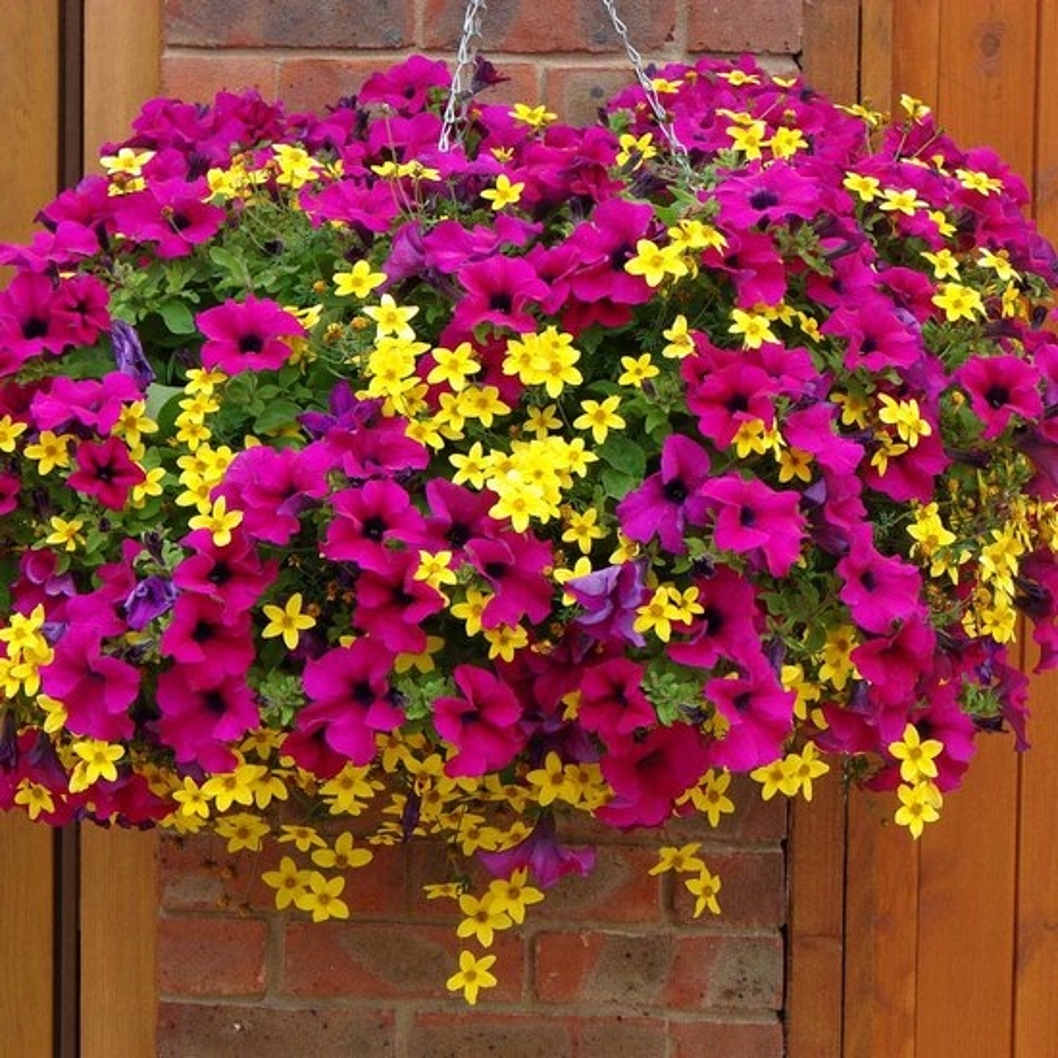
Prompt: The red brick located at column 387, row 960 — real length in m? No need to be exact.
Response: 0.2

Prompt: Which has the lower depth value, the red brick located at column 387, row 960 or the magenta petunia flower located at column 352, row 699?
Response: magenta petunia flower

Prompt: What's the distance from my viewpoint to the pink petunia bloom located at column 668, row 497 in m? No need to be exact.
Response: 1.6

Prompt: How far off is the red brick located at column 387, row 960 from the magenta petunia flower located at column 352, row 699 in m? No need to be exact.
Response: 0.7

